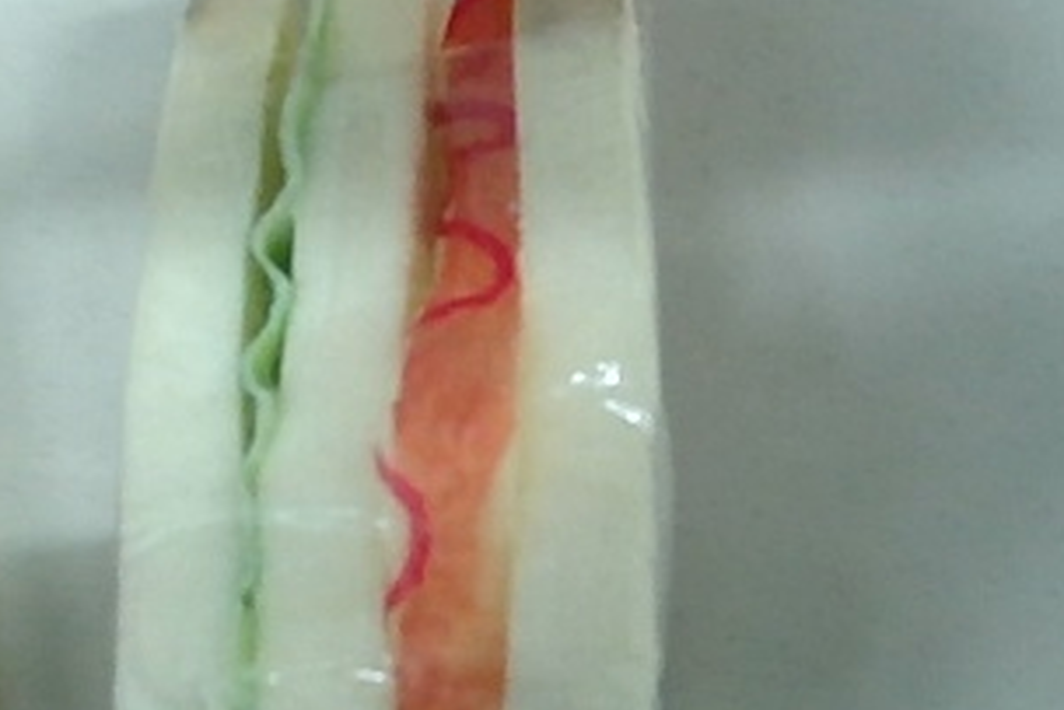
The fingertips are 3.2cm off the work surface.
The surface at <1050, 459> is 0.0cm above the work surface.
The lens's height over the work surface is 17.3cm.
